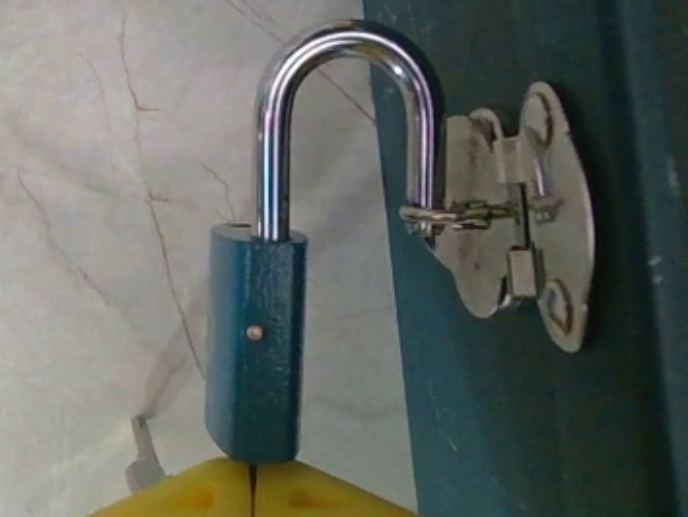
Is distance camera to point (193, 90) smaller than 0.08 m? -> No.
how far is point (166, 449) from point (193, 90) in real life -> 0.059 m.
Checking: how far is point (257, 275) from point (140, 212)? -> 0.046 m.
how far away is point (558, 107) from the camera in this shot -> 0.065 m.
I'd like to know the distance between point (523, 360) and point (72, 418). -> 0.076 m.
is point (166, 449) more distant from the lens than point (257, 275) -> Yes.
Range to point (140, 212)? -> 0.121 m.
